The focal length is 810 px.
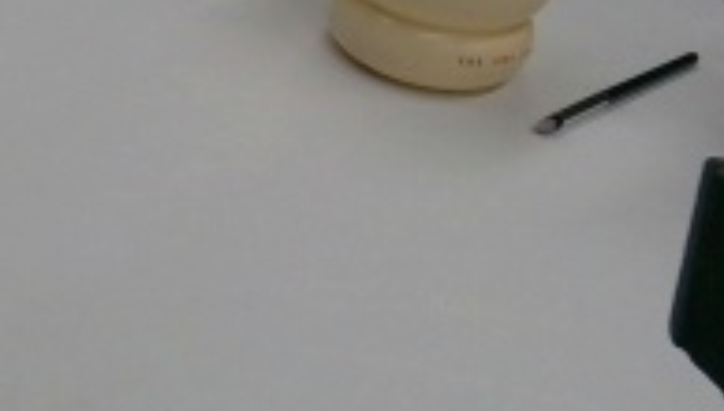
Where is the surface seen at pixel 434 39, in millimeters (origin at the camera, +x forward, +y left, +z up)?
(376, -32, 76)

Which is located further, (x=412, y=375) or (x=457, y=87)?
(x=457, y=87)

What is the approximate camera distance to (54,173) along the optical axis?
0.283 metres

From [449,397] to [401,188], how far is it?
10.3cm

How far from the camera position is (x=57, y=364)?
218 millimetres

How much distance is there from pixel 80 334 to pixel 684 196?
0.864ft

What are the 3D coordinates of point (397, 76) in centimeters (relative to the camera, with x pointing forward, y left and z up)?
(38.8, -1.5, 6.1)

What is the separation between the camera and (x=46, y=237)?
0.841 ft

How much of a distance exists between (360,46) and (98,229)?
0.568 feet

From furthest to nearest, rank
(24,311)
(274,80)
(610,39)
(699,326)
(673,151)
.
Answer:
(610,39), (673,151), (274,80), (24,311), (699,326)

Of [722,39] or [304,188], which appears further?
[722,39]

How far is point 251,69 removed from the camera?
0.382 metres

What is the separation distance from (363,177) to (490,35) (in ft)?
0.337

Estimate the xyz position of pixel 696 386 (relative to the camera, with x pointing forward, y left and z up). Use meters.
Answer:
(0.280, -0.100, -0.055)

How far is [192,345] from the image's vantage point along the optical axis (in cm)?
23.7

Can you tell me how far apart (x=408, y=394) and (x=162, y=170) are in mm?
124

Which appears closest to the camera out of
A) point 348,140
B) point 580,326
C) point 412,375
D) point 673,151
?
point 412,375

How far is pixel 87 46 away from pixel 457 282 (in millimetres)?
202

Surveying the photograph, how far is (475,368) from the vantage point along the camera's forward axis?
261 mm

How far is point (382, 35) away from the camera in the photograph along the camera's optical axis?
38.0cm

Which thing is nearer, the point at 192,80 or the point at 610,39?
the point at 192,80

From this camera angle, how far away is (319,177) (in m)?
0.322

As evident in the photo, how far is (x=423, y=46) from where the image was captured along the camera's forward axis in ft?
1.237
